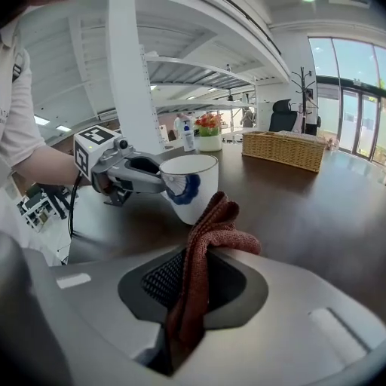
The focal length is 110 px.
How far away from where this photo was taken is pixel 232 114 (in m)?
2.072

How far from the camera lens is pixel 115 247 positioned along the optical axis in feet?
0.550

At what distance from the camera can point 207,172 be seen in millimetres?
138

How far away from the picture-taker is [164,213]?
0.732ft

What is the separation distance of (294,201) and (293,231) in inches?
3.32

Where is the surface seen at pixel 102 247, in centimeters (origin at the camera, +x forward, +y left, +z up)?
(16.8, 16.5, -10.1)

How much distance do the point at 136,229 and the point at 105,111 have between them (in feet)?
17.715

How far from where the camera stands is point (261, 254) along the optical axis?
12.3cm

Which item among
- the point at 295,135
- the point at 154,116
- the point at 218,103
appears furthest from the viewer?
the point at 218,103

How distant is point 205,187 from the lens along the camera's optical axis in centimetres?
14.3

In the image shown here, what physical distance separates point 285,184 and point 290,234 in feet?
0.499

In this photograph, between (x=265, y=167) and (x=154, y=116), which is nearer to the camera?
(x=265, y=167)

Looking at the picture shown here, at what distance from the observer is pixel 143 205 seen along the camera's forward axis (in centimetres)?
25.9

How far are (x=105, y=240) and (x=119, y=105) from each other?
3.254ft

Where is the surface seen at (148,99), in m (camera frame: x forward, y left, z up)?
(0.648, 0.333, 0.674)

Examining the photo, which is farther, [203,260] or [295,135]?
[295,135]

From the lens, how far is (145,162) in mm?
209
